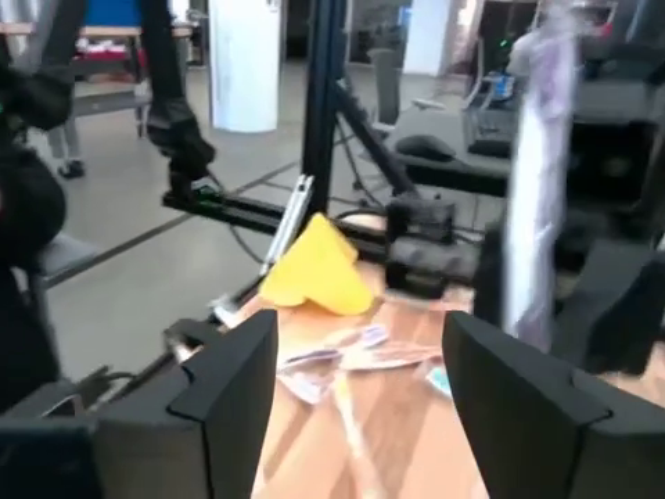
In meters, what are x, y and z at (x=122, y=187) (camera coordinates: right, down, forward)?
(-1.534, -0.450, 3.226)

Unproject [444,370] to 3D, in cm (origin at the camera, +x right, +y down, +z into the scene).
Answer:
(11.0, 12.0, 44.8)

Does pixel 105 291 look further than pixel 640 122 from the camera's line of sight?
Yes

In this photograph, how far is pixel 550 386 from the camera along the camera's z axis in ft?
0.226

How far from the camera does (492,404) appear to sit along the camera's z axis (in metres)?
0.082

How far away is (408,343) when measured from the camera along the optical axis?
19.29 inches

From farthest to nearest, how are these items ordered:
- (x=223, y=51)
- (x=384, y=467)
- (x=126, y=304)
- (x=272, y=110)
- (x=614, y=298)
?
(x=272, y=110) → (x=223, y=51) → (x=126, y=304) → (x=384, y=467) → (x=614, y=298)

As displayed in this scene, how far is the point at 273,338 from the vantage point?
0.096 m

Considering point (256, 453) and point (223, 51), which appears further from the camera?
point (223, 51)

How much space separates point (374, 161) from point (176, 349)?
33.5 centimetres

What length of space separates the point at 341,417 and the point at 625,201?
278mm

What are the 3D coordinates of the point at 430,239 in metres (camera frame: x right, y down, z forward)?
(0.053, -0.006, 0.246)

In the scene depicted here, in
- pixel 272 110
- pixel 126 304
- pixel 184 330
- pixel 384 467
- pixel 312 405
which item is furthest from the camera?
pixel 272 110

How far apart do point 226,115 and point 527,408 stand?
14.977ft

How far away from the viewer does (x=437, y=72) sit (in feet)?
16.050

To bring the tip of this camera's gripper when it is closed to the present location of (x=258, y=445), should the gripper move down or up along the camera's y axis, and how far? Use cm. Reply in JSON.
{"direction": "down", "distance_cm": 1.9}

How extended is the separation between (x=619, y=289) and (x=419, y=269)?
100 mm

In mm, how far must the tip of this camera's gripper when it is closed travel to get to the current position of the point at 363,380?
341

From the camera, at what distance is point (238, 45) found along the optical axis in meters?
4.035

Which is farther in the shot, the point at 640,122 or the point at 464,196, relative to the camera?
the point at 464,196

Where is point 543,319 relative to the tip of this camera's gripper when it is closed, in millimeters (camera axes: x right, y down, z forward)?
(69, 6, 54)

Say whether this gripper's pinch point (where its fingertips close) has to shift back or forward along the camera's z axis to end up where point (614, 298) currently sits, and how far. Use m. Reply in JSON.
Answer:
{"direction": "forward", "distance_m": 0.060}

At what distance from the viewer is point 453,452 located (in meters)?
0.368

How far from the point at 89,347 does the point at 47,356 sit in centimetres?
109.4

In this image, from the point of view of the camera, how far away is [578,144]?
20.0 centimetres

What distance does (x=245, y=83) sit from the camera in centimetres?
419.8

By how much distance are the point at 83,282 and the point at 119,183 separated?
1.407 metres
